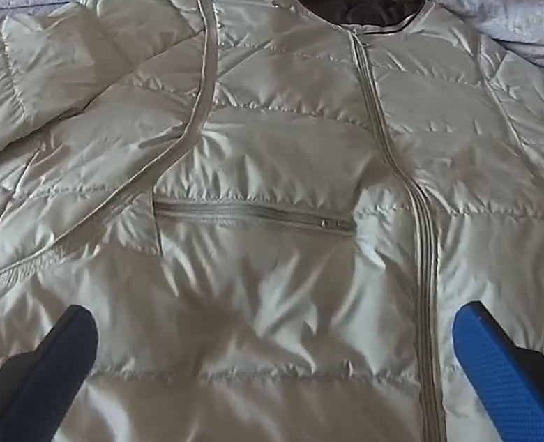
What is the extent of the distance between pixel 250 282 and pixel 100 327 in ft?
0.266

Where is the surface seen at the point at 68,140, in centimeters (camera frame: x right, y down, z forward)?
(-14.1, -5.4, 26.8)

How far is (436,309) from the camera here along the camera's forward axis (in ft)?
0.772

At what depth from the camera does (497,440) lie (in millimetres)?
188

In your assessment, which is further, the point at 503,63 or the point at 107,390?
the point at 503,63

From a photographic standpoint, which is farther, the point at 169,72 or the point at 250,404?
the point at 169,72

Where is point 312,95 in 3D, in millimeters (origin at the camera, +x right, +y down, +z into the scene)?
(33, -101, 334)

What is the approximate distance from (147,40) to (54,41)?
0.274 feet

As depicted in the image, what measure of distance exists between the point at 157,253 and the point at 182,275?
18 millimetres

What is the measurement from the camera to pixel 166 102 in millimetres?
295

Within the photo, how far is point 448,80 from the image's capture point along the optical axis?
0.400 metres

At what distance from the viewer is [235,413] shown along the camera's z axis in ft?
0.613

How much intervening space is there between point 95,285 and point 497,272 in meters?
0.227

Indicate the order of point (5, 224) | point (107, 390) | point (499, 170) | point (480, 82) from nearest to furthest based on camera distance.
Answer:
point (107, 390), point (5, 224), point (499, 170), point (480, 82)

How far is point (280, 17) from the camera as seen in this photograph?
0.389 m

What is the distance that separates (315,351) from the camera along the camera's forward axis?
21.5 cm

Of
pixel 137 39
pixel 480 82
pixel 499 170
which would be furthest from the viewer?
pixel 480 82

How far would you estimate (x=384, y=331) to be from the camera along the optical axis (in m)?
0.223

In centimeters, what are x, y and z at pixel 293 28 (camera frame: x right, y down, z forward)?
(2.1, -18.8, 38.9)

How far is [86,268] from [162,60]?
8.02 inches

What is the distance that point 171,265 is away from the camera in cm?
21.7

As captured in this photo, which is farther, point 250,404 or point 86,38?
point 86,38

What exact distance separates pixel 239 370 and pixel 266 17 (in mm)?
327
